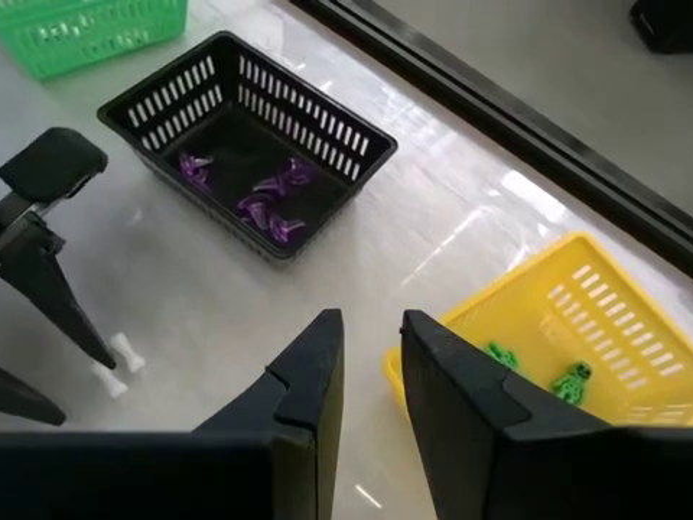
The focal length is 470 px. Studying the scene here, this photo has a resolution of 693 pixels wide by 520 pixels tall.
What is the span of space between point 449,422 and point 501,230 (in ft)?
0.933

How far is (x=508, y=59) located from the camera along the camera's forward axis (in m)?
1.787

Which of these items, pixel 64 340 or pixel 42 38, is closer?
pixel 64 340

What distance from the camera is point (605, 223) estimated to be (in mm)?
357

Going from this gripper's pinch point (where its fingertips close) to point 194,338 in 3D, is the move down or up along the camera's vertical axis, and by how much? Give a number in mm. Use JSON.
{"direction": "down", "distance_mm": 29}

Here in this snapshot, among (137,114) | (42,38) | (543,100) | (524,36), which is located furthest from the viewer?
(524,36)

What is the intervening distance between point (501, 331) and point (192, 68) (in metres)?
0.270

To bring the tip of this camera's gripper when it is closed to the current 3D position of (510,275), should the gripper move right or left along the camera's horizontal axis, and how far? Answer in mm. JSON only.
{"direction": "right", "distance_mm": 80}

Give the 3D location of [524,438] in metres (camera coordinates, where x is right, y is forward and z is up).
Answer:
(0.022, 0.057, -0.022)

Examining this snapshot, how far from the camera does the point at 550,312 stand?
0.308 meters

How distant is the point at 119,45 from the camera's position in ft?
1.193

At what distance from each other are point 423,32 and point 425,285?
1759 millimetres

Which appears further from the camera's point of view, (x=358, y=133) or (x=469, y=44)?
(x=469, y=44)

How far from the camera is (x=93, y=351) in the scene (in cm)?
23.9

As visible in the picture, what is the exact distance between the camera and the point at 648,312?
0.261 m

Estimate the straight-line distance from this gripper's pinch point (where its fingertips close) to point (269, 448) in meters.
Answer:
0.077

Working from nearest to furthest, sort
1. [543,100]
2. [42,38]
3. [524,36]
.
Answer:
[42,38] → [543,100] → [524,36]

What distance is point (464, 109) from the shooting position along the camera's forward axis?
388 mm

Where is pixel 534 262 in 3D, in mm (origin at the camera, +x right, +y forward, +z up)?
(105, 262, -1)

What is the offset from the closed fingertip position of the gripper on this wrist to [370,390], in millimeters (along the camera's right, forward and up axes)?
(5, 166, -59)

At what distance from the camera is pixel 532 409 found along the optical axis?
6.5 centimetres

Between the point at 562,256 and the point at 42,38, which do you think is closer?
the point at 562,256

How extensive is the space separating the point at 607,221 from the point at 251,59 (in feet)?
0.946

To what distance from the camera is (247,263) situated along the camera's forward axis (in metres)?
0.304

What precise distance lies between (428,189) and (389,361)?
165mm

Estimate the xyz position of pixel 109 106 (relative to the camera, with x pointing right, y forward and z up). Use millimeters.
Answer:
(-145, 281, 94)

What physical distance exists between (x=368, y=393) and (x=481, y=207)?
0.163m
